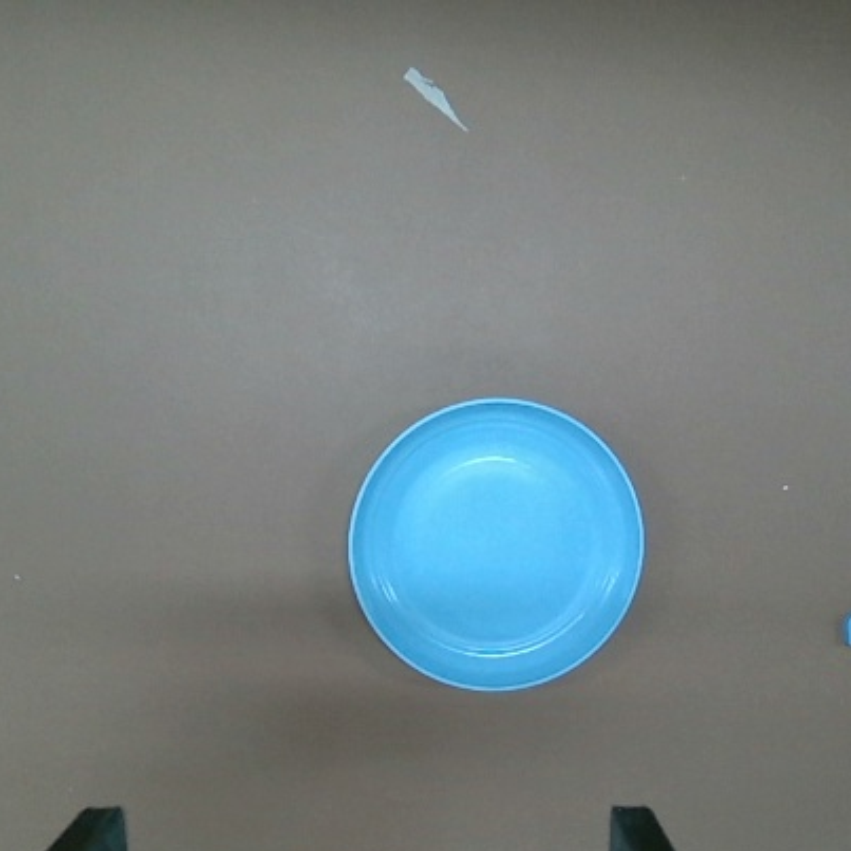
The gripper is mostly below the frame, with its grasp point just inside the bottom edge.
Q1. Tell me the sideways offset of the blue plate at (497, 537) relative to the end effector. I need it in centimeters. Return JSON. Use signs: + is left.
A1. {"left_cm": -6.1}

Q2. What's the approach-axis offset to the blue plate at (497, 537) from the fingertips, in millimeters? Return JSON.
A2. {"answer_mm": 401}

